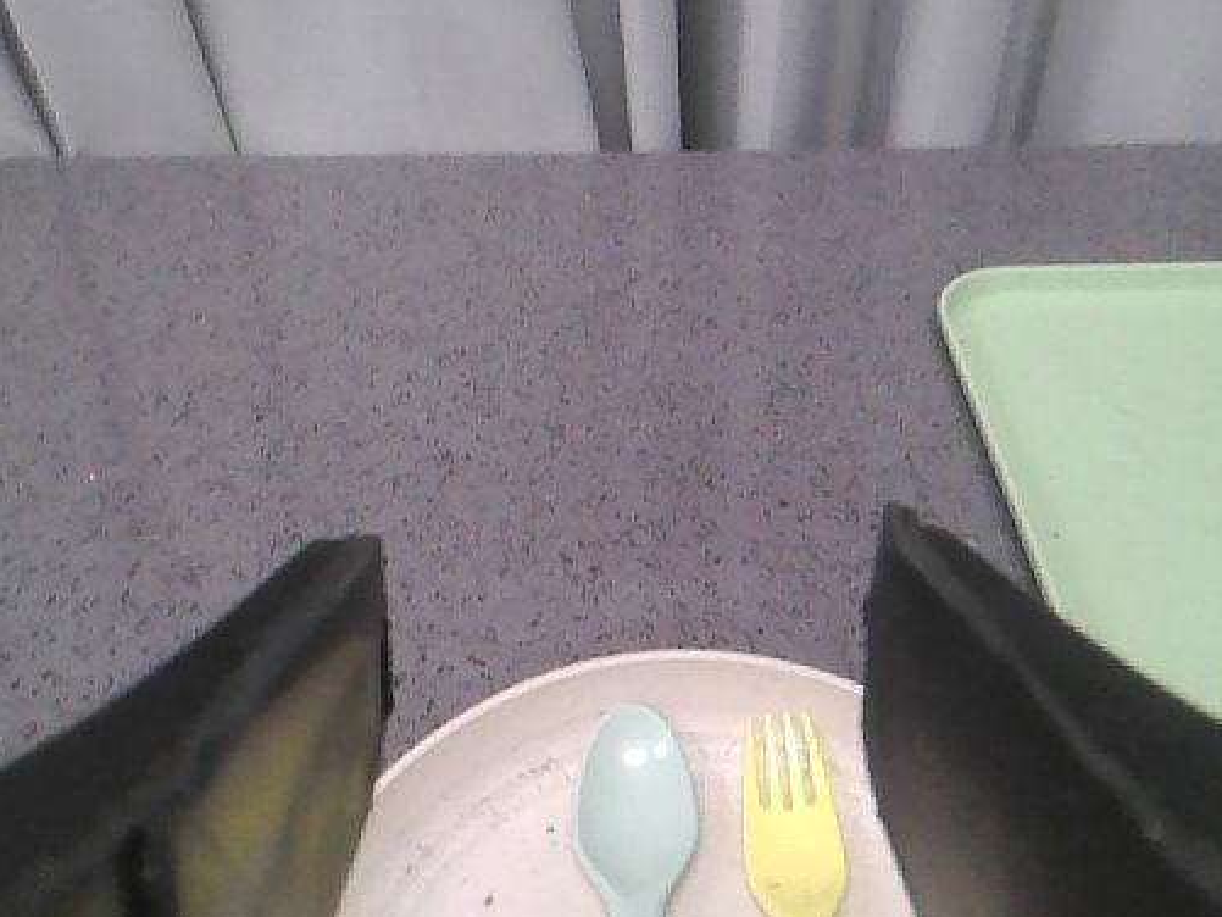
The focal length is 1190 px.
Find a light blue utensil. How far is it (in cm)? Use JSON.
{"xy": [637, 818], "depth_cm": 31.8}
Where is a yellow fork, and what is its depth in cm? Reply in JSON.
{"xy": [796, 859], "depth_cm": 31.1}
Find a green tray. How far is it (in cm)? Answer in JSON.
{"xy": [1191, 420], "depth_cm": 44.9}
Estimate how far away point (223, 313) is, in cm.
52.4
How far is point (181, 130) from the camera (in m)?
0.64
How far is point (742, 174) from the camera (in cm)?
61.9
